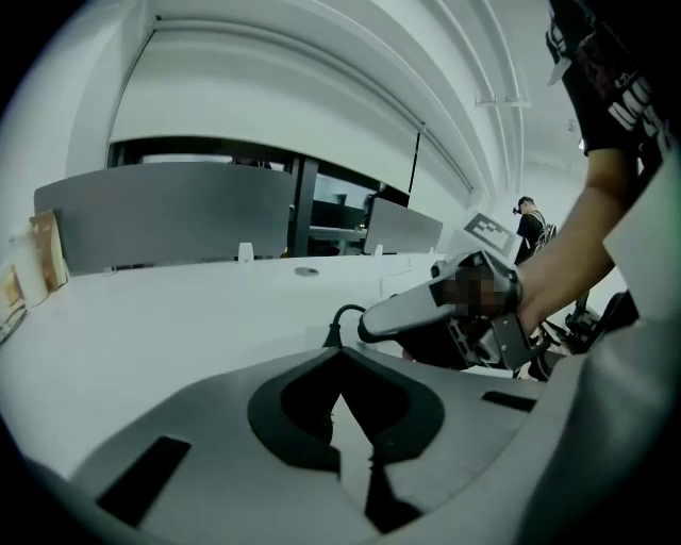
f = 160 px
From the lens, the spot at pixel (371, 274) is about 0.510m away.
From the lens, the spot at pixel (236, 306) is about 0.247m away.
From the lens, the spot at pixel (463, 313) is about 0.111m away.
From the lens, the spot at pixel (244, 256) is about 0.403m away.
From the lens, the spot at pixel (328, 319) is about 0.263m away.
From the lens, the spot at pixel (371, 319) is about 0.132m away.
